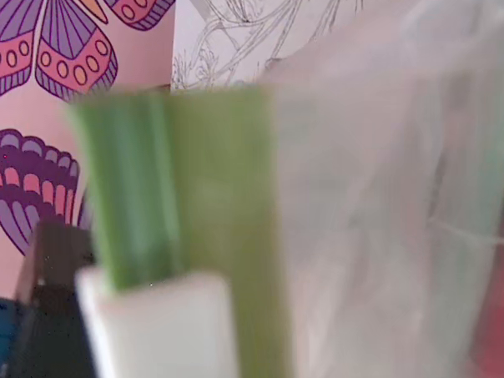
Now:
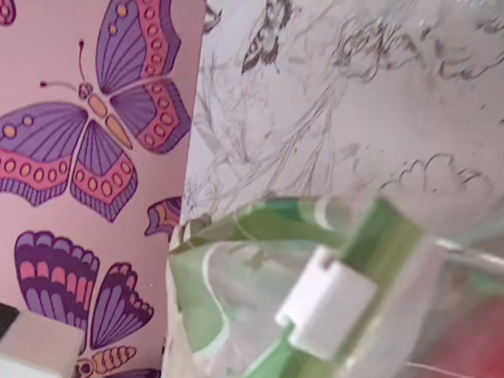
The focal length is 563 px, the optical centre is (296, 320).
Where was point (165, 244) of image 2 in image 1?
hidden
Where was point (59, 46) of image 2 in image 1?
out of view
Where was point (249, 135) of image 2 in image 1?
out of view
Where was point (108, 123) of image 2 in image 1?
out of view
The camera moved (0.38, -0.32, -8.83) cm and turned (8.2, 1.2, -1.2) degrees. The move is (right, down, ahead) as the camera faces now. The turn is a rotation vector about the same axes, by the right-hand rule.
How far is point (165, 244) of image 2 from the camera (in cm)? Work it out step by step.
In image 1: hidden, so can't triangulate
Depth by eye: about 70.8 cm
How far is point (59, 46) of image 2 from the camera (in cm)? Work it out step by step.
In image 1: out of view, so can't triangulate
Depth by eye: about 58.8 cm
